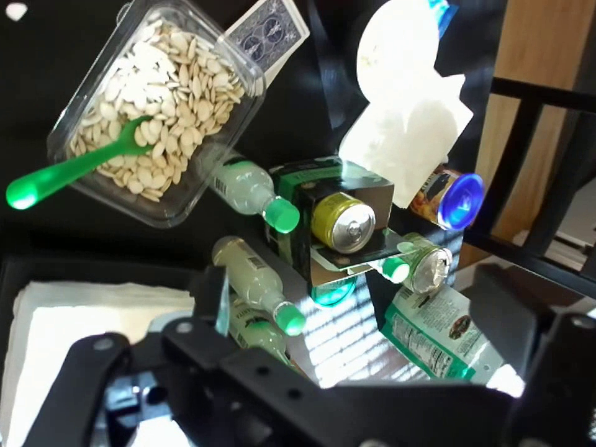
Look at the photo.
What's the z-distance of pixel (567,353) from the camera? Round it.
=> It's 10 cm away.
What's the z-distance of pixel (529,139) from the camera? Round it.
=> It's 111 cm away.
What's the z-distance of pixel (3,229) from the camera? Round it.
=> It's 42 cm away.
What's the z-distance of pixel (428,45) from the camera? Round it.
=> It's 52 cm away.
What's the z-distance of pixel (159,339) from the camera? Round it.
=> It's 11 cm away.
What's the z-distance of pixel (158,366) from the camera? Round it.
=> It's 11 cm away.
